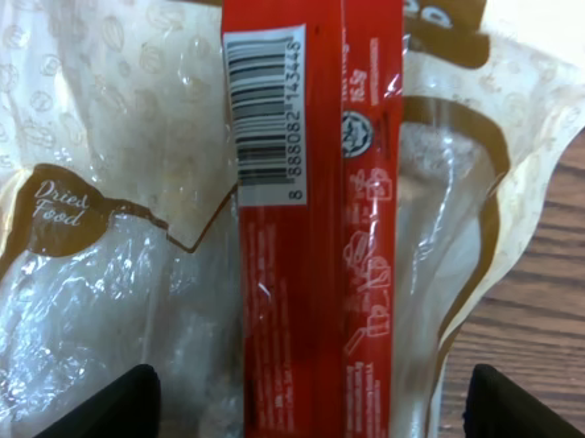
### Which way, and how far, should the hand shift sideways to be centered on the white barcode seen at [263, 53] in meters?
About 0.007 m to the left.

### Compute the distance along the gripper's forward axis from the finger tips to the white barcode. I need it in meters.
The white barcode is 0.013 m ahead.

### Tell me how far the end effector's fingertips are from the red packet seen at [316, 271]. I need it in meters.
Roughly 0.034 m.

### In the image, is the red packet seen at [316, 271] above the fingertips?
Yes.

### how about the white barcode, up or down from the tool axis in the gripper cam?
Should be up.

